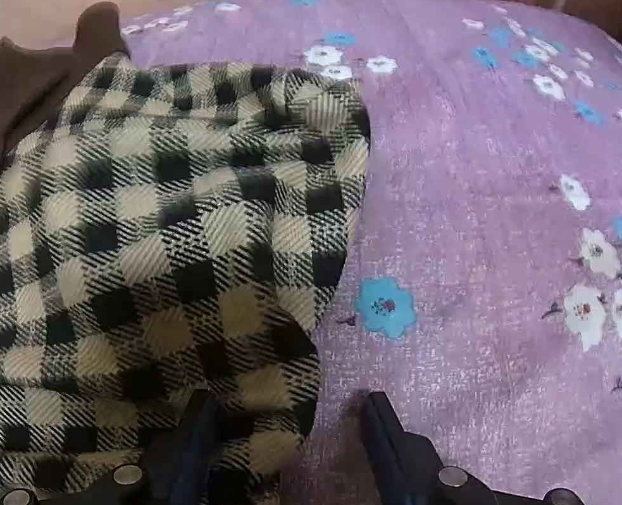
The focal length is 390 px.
depth of the spot at pixel (440,210)
[cm] Number only.
15.4

At what distance from the camera does the spot at pixel (441,62) appear? [cm] Number only.
21.6

If I'm looking through this camera, how far away is the spot at pixel (195,411)? [cm] Number only.
9.6

What distance is the spot at pixel (534,457) from the camera at? [cm] Number only.
10.2

What's the as-the-crow-flies distance from the spot at pixel (534,457) to the spot at pixel (360,480)? [cm] Number only.
6.2

